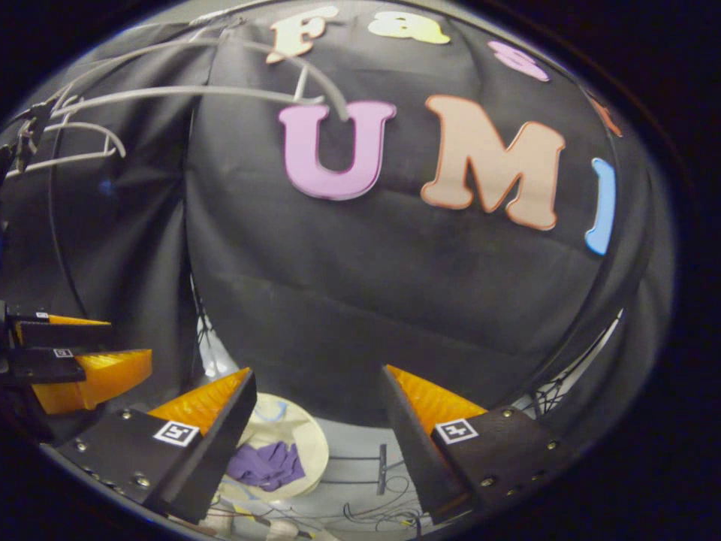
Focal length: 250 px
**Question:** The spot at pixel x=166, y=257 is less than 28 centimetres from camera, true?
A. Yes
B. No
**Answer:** B

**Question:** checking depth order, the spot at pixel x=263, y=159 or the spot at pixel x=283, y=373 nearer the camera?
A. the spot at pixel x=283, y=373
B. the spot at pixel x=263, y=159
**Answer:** B

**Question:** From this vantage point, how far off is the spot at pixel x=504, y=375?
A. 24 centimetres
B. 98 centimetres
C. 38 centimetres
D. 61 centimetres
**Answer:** D

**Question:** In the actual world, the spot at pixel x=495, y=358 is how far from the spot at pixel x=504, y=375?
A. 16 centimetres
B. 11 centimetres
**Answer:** B

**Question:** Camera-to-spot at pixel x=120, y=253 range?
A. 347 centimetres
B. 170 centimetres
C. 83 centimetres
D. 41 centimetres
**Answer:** D

